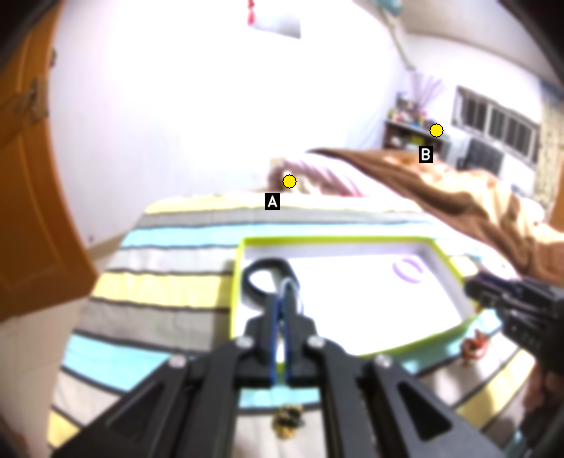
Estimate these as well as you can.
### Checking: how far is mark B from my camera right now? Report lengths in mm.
Approximately 1545 millimeters.

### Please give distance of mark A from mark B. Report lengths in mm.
Approximately 2012 millimeters.

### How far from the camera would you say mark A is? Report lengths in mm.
Approximately 679 millimeters.

